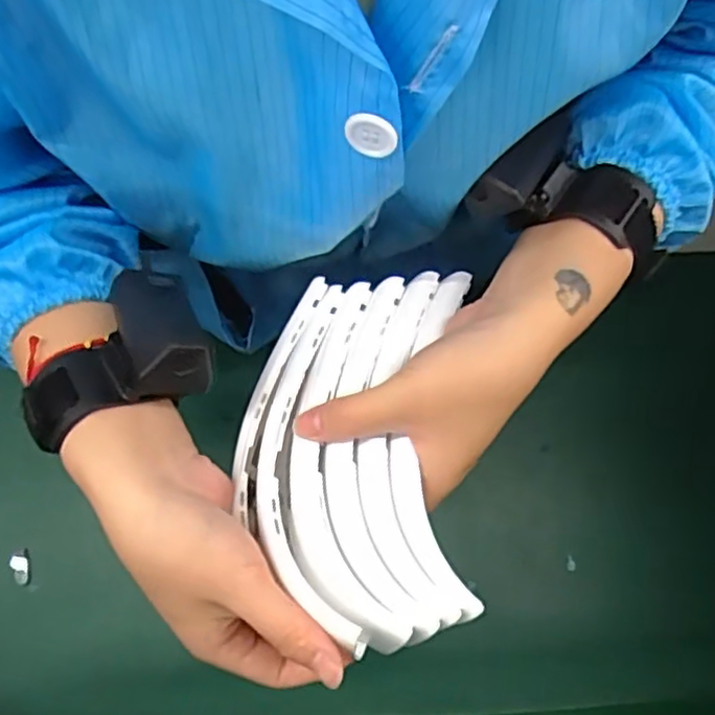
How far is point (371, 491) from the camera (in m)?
0.329
